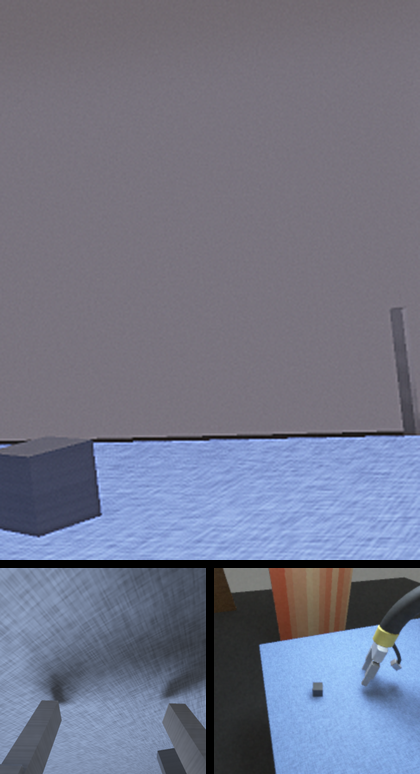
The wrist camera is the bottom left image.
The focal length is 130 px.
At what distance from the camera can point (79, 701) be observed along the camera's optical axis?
12.6cm

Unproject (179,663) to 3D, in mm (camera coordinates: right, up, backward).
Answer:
(62, 6, -104)

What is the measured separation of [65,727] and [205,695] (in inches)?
6.33

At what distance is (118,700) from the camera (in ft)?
0.425

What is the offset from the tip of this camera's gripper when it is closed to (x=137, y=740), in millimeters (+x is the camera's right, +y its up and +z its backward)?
(43, -70, -83)

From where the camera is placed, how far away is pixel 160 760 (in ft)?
0.742

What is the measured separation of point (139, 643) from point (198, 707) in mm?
119

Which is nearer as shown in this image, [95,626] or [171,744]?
[95,626]

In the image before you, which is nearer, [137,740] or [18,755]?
[18,755]

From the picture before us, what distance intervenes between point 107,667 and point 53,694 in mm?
56

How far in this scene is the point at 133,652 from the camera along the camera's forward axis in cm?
9.4

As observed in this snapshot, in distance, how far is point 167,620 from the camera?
8.1 cm

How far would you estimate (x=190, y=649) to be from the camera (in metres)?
0.096

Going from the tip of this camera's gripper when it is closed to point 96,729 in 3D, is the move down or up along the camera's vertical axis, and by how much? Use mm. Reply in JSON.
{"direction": "down", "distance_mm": 41}

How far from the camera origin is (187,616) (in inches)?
3.16

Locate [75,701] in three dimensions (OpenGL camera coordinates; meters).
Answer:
(-0.027, -0.030, -0.125)

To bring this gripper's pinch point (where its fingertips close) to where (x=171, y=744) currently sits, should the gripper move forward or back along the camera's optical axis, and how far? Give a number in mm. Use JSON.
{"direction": "forward", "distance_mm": 105}

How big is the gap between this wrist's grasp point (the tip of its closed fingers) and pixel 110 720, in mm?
49

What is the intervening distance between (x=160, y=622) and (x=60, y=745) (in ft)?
0.658

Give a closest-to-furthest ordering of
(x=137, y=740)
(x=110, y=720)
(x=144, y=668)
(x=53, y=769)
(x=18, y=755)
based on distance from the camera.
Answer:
(x=18, y=755) → (x=144, y=668) → (x=110, y=720) → (x=137, y=740) → (x=53, y=769)

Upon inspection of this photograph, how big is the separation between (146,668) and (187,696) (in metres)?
0.067

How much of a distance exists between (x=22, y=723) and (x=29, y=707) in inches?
1.34

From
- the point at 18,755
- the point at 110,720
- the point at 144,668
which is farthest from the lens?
the point at 110,720

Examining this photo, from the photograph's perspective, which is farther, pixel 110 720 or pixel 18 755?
pixel 110 720

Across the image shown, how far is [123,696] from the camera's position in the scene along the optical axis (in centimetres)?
12.6

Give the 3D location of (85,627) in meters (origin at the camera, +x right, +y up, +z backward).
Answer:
(-0.011, 0.028, -0.080)

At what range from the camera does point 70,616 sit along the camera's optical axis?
75mm
